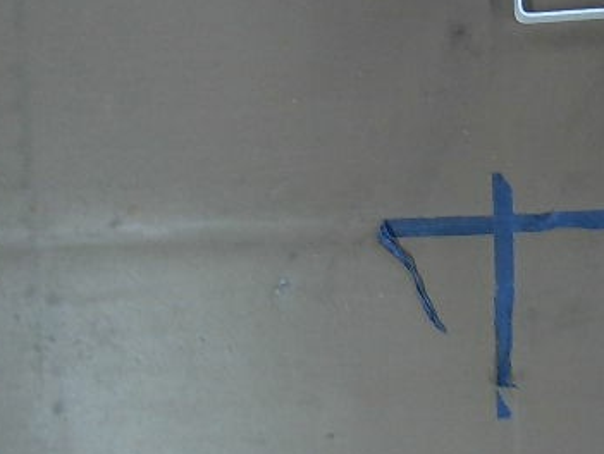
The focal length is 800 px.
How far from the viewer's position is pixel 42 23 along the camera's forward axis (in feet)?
1.490

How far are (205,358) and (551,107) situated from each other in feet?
0.739

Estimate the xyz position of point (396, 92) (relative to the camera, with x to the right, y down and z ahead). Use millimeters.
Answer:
(50, -70, 420)

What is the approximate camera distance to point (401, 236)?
1.366ft

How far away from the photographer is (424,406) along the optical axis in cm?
41.1

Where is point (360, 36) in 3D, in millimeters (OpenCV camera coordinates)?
(31, -100, 424)

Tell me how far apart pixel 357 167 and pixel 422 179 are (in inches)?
1.38

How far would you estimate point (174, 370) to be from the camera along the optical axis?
435mm

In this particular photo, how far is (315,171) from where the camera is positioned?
16.75 inches

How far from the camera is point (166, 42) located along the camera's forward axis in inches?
17.41

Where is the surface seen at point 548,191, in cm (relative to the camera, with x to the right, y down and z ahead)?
(12.6, -1.8, 40.4)

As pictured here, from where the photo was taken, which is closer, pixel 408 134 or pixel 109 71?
pixel 408 134

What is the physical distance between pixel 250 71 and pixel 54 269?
0.154 meters

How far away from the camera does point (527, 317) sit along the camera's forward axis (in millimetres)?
403

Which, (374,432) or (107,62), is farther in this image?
(107,62)

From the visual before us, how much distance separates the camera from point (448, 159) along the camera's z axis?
0.414 metres

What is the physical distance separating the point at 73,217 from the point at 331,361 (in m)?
0.163

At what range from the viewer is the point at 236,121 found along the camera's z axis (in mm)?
434

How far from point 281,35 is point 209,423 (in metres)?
0.213

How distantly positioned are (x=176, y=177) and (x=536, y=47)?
20.1cm

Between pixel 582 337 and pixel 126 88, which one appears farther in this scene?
pixel 126 88
